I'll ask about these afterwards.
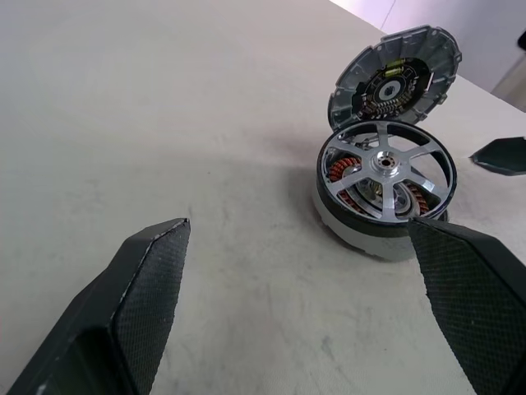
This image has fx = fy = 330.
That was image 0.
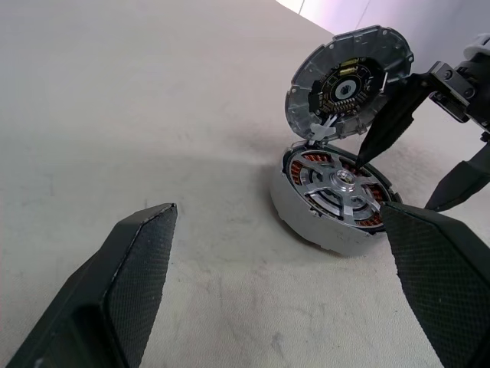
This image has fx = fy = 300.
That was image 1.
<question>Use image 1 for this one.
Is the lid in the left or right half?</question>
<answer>right</answer>
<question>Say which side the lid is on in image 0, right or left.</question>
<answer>right</answer>
